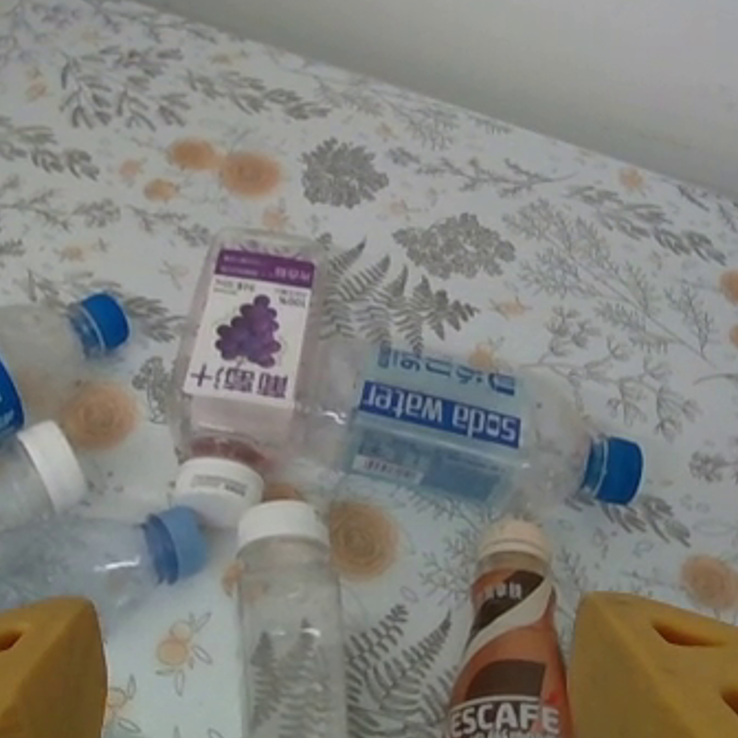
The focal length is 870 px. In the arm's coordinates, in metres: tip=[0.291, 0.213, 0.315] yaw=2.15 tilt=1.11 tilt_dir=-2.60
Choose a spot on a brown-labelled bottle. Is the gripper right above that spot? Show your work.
Brown-labelled bottle: at (506, 723)
Going straight down, the gripper lands: below the picture
Gap right in the picture ≈ 0.083 m
Gap up in the picture ≈ 0.048 m
Picture right, in the arm's axes = (cos(yaw), sin(yaw)) = (cos(2.15), sin(2.15)) = (-0.547, 0.837)
Picture up, in the arm's axes = (-sin(yaw), cos(yaw)) = (-0.837, -0.547)
Move = gap right * picture right + gap up * picture up = 0.083 * (-0.547, 0.837) + 0.048 * (-0.837, -0.547) = (-0.086, 0.043) m
New position = tip + move = (0.291, 0.213) + (-0.086, 0.043) = (0.205, 0.256) m
Length of the move = sqrt((-0.086)^2 + 0.043^2) = 0.096 m
Lined up (within 0.02 m)? 0.096 >= 0.02, so no
